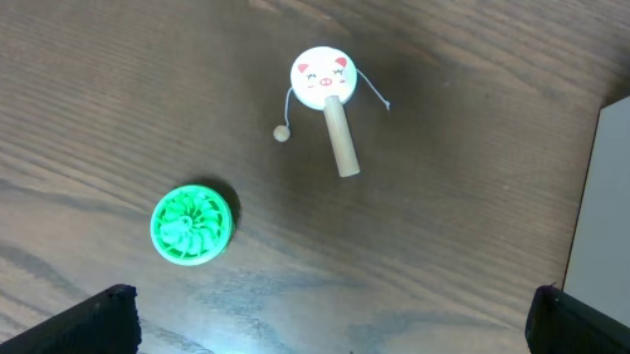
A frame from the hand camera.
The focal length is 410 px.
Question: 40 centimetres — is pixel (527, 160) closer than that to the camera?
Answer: Yes.

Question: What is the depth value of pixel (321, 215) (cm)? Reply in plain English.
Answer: 29.7 centimetres or so.

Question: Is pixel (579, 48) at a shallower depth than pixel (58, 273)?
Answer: No.

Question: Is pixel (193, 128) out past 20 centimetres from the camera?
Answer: Yes.

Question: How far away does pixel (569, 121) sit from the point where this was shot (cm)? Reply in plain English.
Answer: It's roughly 31.8 centimetres from the lens.

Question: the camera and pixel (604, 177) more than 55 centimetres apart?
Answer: No.

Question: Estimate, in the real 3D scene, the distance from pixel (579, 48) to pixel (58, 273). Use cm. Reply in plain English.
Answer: That's roughly 43.5 centimetres.

